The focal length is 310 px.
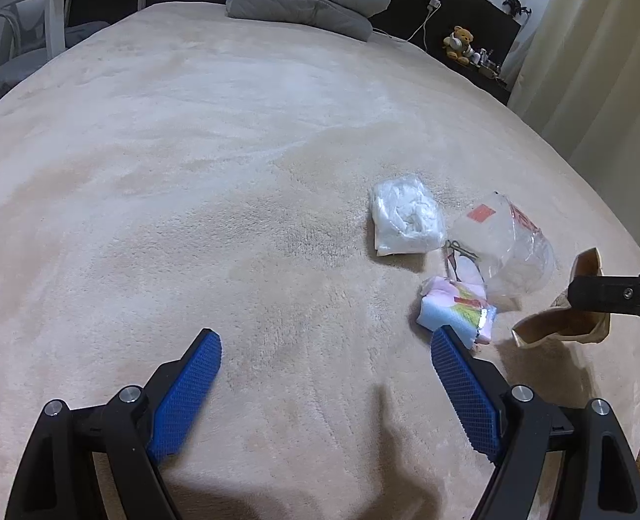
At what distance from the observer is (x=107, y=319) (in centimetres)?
11.5

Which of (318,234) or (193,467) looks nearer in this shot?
(193,467)

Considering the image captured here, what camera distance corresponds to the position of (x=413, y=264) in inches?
8.26

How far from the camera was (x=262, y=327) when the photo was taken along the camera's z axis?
142 mm

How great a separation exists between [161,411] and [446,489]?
135 mm

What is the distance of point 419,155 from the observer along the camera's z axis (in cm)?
30.1

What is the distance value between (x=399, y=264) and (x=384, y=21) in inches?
70.26

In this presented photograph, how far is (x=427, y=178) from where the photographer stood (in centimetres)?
26.2

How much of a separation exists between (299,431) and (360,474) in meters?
0.033

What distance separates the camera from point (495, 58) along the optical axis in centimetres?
159.6

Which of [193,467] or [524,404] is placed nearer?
[524,404]

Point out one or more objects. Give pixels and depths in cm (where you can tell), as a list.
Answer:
- paper bag (561, 322): 13.4 cm
- beige bed (179, 169): 19.8 cm
- white crumpled bag (405, 214): 19.3 cm
- curtain (623, 46)
- teddy bear (460, 43): 141.7 cm
- small colourful wrapper (458, 309): 16.1 cm

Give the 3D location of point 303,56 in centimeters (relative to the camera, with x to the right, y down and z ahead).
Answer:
(-3.6, -41.9, 53.1)

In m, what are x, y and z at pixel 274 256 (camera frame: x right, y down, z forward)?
(-0.025, -0.002, 0.170)

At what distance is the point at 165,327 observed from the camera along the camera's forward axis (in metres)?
0.124

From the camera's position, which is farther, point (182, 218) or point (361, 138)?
point (361, 138)

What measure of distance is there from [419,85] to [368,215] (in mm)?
585

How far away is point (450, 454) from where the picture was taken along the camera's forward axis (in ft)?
0.407
